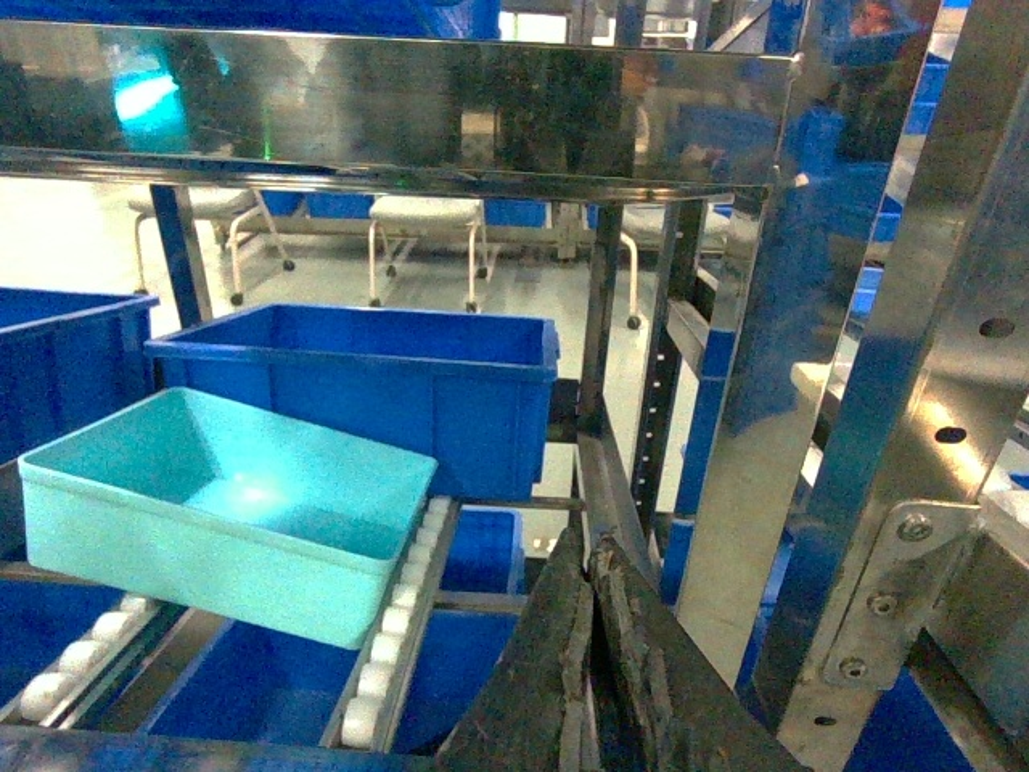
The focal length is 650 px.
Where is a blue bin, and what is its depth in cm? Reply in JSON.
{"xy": [447, 386], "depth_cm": 75.0}
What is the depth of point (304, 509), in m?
0.76
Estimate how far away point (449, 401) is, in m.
0.76
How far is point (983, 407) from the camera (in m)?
0.27
